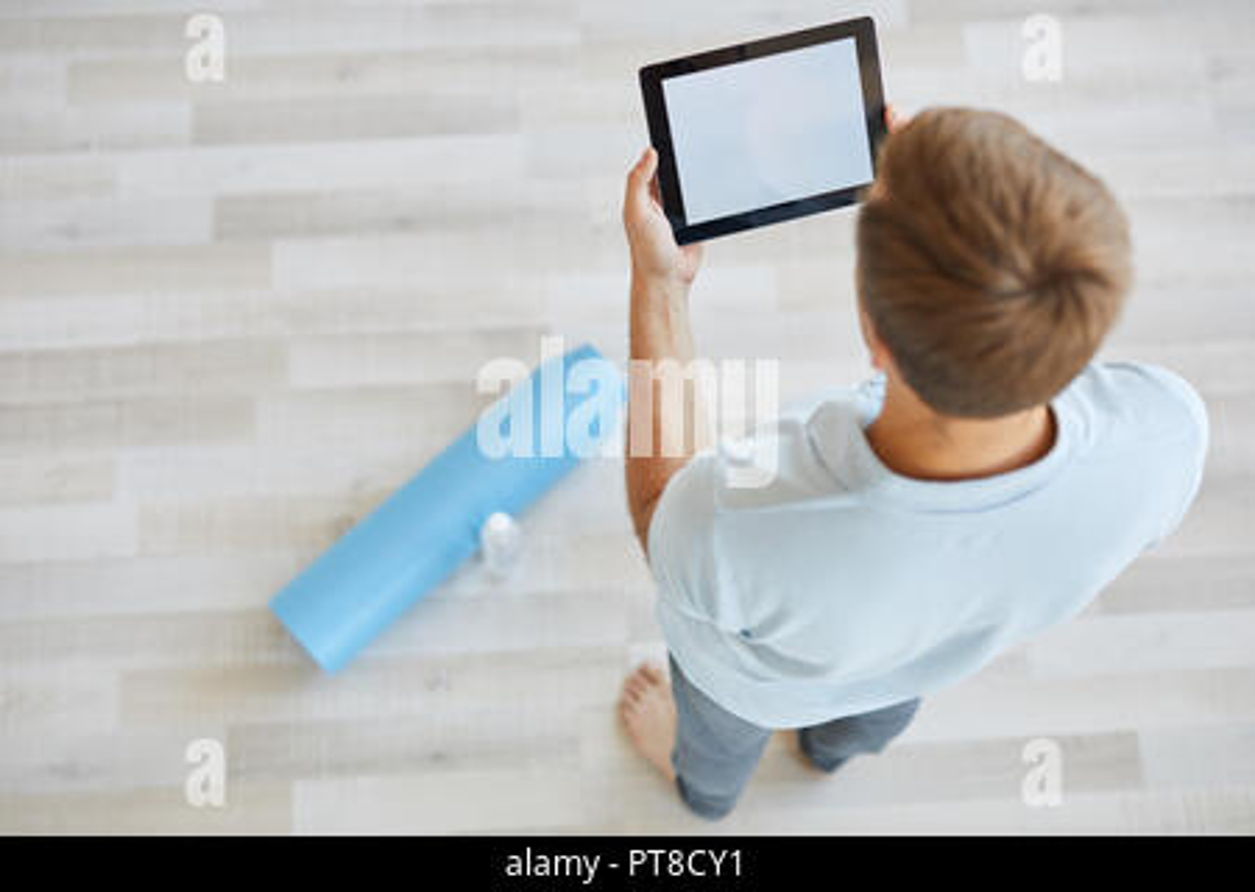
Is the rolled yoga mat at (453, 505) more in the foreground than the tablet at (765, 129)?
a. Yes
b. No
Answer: b
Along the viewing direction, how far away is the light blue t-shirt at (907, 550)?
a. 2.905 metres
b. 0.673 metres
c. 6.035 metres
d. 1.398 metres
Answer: d
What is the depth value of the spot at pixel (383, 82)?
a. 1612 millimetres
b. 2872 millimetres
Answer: b
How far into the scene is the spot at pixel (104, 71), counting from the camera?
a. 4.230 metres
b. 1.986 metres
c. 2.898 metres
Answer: c
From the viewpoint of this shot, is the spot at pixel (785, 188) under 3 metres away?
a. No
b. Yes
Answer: b
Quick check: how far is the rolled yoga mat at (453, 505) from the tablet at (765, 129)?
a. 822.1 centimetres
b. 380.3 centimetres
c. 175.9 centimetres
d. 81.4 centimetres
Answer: d
